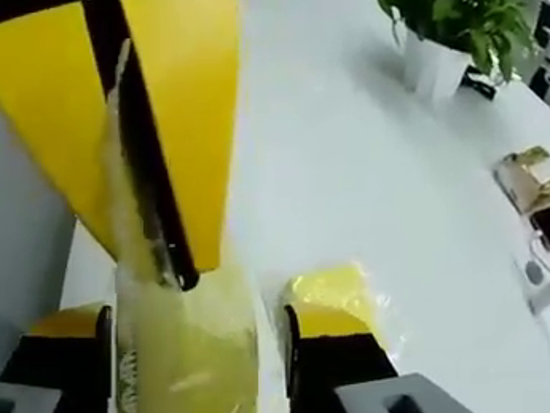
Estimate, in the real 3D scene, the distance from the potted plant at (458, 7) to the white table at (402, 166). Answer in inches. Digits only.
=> 12.7
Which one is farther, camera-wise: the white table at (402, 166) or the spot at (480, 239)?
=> white table at (402, 166)
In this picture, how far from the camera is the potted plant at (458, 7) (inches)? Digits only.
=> 18.5
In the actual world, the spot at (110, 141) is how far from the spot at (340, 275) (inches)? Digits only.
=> 11.4
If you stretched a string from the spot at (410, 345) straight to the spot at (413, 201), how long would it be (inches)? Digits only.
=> 8.2
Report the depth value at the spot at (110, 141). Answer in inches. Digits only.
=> 2.3
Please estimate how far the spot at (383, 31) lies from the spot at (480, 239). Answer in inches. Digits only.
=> 31.6
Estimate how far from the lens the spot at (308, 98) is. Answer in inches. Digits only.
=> 23.8
